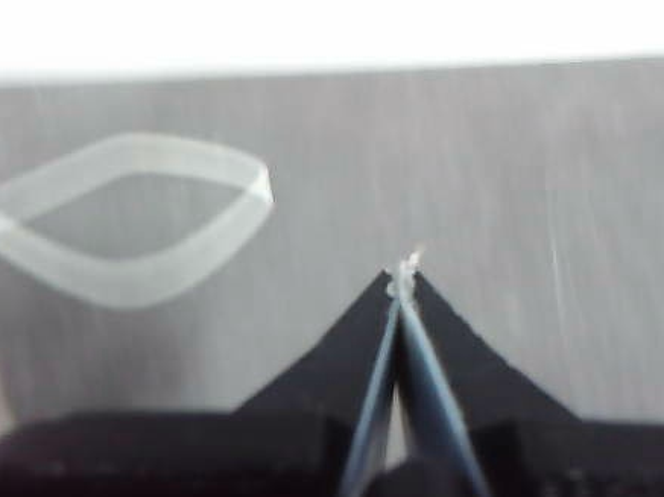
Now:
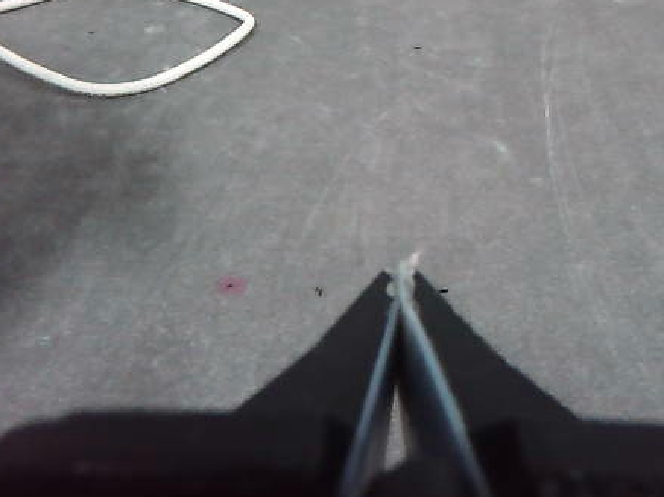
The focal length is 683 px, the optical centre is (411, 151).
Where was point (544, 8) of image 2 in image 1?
[547, 140]
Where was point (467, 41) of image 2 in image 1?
[473, 188]
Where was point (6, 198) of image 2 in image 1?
hidden
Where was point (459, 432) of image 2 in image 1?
on the gripper
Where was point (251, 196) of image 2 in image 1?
hidden
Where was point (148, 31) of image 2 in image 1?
[169, 200]
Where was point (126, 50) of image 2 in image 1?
[149, 226]
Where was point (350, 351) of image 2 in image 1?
on the gripper
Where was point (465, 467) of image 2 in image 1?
on the gripper
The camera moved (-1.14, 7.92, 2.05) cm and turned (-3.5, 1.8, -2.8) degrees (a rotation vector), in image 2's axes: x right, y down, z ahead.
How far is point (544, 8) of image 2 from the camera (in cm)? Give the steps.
Same point in image 1: (547, 140)
Lens distortion: small
Corrected for the turn = (547, 140) rotated by (3.5, -1.8, 2.8) degrees = (527, 104)
Shift in y = 104 - 8 = 96 px
Pixels from centre = 104 - 151 = -47 px
Depth = (focal length * move down - pixels from centre * move ahead) / shift = (683 * 7.92 - (-47) * 2.05) / 96 = (5409.36 - (-96.35)) / 96 = 5505.71 / 96 = 57.4 cm
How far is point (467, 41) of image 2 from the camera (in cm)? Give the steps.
Same point in image 1: (473, 188)
Lens distortion: small
Corrected for the turn = (473, 188) rotated by (3.5, -1.8, 2.8) degrees = (450, 149)
Shift in y = 149 - 41 = 108 px
Pixels from centre = 149 - 151 = -2 px
Depth = (focal length * move down - pixels from centre * move ahead) / shift = (683 * 7.92 - (-2) * 2.05) / 108 = (5409.36 - (-4.1)) / 108 = 5413.46 / 108 = 50.1 cm
